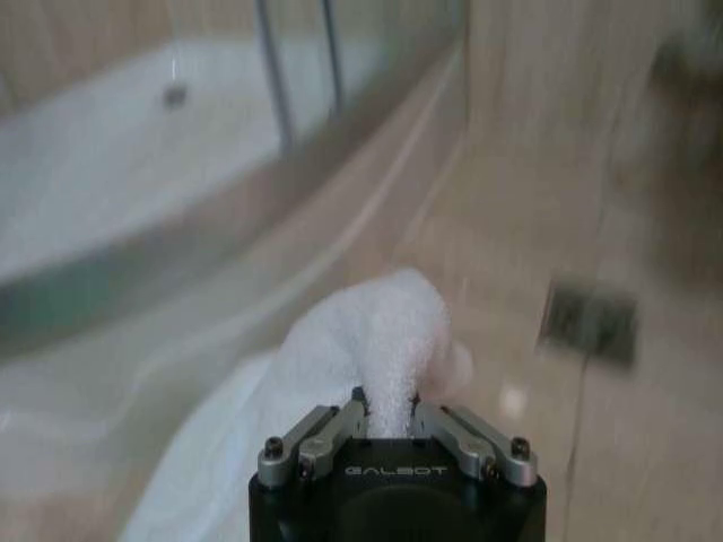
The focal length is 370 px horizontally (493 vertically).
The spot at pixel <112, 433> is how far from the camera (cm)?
~41.2 cm

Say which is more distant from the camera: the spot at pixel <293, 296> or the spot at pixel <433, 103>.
the spot at pixel <433, 103>

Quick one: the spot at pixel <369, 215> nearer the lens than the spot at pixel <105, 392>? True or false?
false

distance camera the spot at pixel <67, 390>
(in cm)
~40.0 cm

